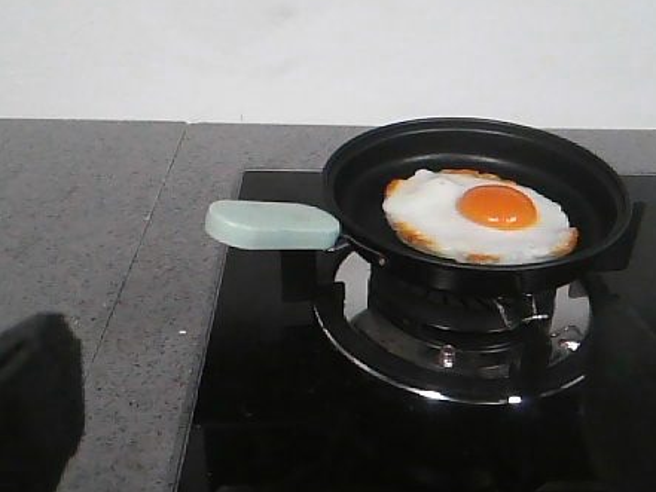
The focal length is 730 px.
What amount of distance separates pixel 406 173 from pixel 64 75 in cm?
36.0

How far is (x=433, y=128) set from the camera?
46.5cm

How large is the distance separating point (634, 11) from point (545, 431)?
42.1 cm

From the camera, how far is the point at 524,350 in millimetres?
382

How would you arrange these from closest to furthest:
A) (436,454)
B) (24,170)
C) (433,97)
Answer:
(436,454)
(24,170)
(433,97)

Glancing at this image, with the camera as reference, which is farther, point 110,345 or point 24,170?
point 24,170

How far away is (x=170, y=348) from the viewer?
41.7cm

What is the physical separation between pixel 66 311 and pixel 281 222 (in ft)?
0.723

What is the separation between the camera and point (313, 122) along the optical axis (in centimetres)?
67.8

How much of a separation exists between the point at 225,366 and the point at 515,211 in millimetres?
177

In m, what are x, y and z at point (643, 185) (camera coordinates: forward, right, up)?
(0.583, 0.256, 0.049)

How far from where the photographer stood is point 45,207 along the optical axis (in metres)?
0.544

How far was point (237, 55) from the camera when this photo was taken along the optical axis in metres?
0.642

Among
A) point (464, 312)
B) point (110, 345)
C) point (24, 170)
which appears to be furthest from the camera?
point (24, 170)

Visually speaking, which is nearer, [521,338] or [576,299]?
[521,338]

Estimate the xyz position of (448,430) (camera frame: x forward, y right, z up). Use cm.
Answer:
(36.2, 5.9, -9.0)

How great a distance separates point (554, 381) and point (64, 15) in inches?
19.50

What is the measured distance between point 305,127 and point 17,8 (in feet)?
0.858

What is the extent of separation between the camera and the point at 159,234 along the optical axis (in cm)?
51.7

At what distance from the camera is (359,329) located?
41.0cm

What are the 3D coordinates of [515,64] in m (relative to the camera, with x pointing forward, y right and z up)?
(0.645, 0.169, 0.163)

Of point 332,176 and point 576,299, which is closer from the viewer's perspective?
point 332,176

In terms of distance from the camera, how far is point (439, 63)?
25.38 inches
